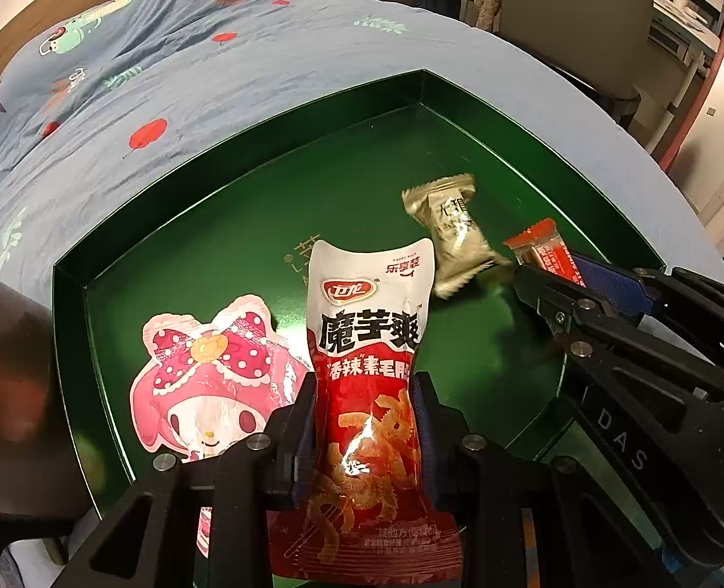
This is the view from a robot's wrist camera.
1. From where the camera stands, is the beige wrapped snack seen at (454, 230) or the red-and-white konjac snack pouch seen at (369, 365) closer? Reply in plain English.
That's the red-and-white konjac snack pouch.
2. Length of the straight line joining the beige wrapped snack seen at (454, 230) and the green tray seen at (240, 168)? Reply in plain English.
Roughly 13.7 centimeters in a straight line.
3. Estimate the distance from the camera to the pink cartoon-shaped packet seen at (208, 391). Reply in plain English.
It's 11.6 centimeters away.
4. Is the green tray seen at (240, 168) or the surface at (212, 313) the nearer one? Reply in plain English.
That would be the surface at (212, 313).
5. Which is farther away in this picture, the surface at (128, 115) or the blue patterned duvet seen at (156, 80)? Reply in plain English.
The blue patterned duvet seen at (156, 80) sits farther back.
